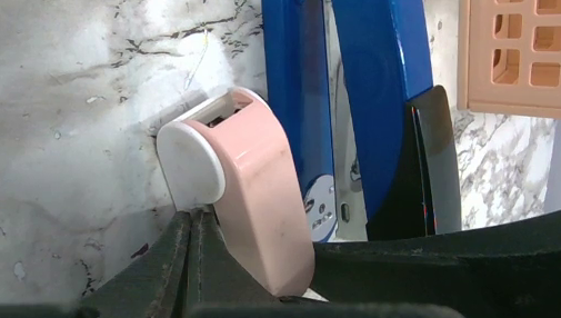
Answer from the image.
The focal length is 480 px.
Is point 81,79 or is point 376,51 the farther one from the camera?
Looks like point 376,51.
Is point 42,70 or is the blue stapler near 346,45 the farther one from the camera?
Looks like the blue stapler near 346,45.
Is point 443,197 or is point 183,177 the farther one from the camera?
Looks like point 443,197.
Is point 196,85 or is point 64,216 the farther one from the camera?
Looks like point 196,85.
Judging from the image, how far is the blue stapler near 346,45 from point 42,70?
Somewhere around 9.3cm.
